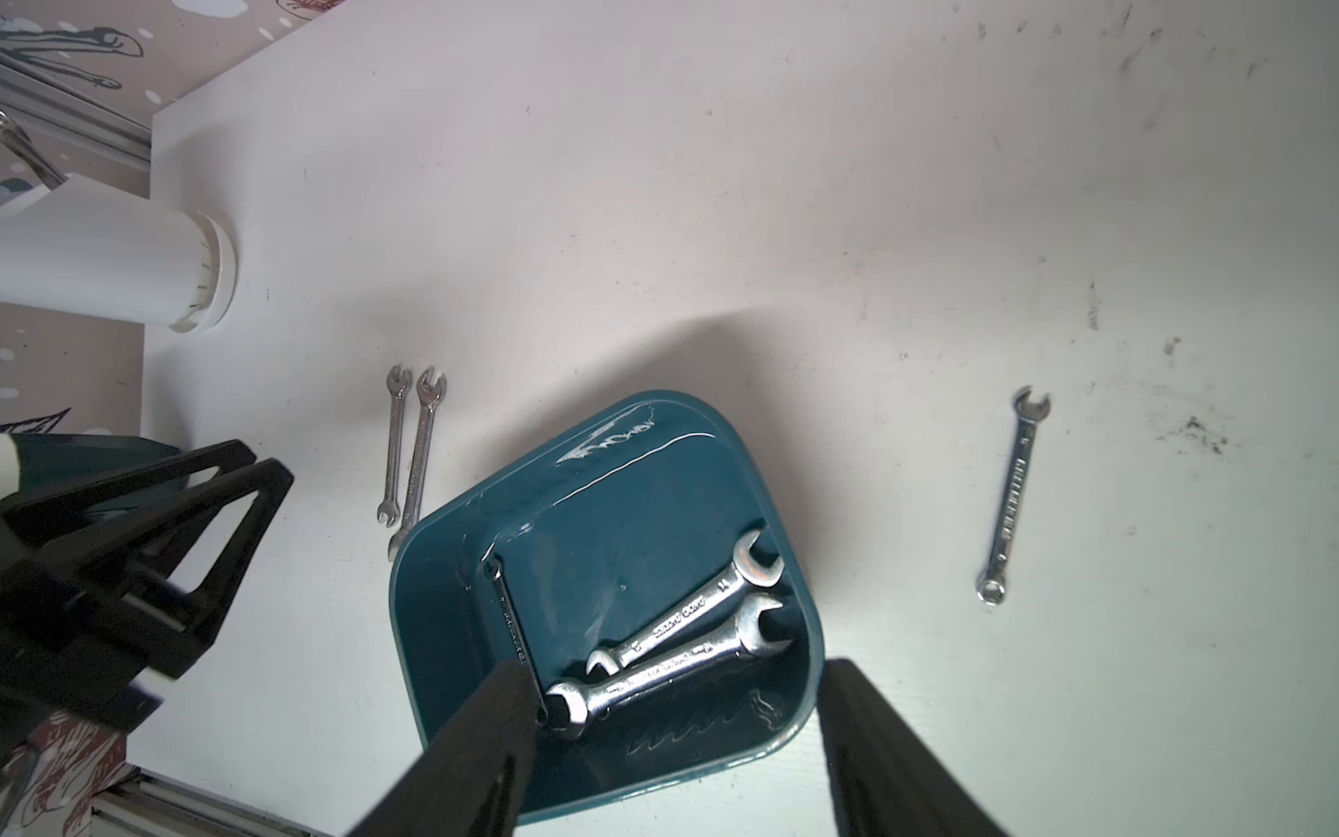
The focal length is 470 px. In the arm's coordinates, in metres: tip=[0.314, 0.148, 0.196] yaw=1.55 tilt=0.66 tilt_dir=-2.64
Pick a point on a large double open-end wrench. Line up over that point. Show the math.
Large double open-end wrench: at (736, 640)
Where the gripper would land: (793, 541)
Error right in the image ≈ -0.032 m
Error up in the image ≈ -0.054 m
Image right, in the arm's axes = (cos(yaw), sin(yaw)) = (cos(1.55), sin(1.55)) = (0.021, 1.000)
Image up, in the arm's axes = (-sin(yaw), cos(yaw)) = (-1.000, 0.021)
Move = error right × image right + error up × image up = -0.032 × (0.021, 1.000) + (-0.054) × (-1.000, 0.021) = (0.053, -0.033) m
Target = tip + move = (0.314, 0.148) + (0.053, -0.033) = (0.367, 0.115) m
Length of the move = √(0.053² + (-0.033)²) = 0.062 m
Lined up before the move (within 0.02 m)? 0.062 ≥ 0.02, so no
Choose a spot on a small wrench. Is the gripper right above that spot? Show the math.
Small wrench: at (1029, 411)
Where the gripper would land: (793, 541)
Error right in the image ≈ 0.115 m
Error up in the image ≈ 0.066 m
Image right, in the arm's axes = (cos(yaw), sin(yaw)) = (cos(1.55), sin(1.55)) = (0.021, 1.000)
Image up, in the arm's axes = (-sin(yaw), cos(yaw)) = (-1.000, 0.021)
Move = error right × image right + error up × image up = 0.115 × (0.021, 1.000) + 0.066 × (-1.000, 0.021) = (-0.064, 0.116) m
Target = tip + move = (0.314, 0.148) + (-0.064, 0.116) = (0.250, 0.264) m
Length of the move = √((-0.064)² + 0.116²) = 0.132 m
Lined up (within 0.02 m)? 0.132 ≥ 0.02, so no
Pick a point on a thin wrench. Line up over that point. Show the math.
Thin wrench: at (402, 376)
Where the gripper would land: (793, 541)
Error right in the image ≈ -0.310 m
Error up in the image ≈ 0.106 m
Image right, in the arm's axes = (cos(yaw), sin(yaw)) = (cos(1.55), sin(1.55)) = (0.021, 1.000)
Image up, in the arm's axes = (-sin(yaw), cos(yaw)) = (-1.000, 0.021)
Move = error right × image right + error up × image up = -0.310 × (0.021, 1.000) + 0.106 × (-1.000, 0.021) = (-0.113, -0.308) m
Target = tip + move = (0.314, 0.148) + (-0.113, -0.308) = (0.201, -0.160) m
Length of the move = √((-0.113)² + (-0.308)²) = 0.328 m
Lined up before the move (within 0.02 m)? 0.328 ≥ 0.02, so no
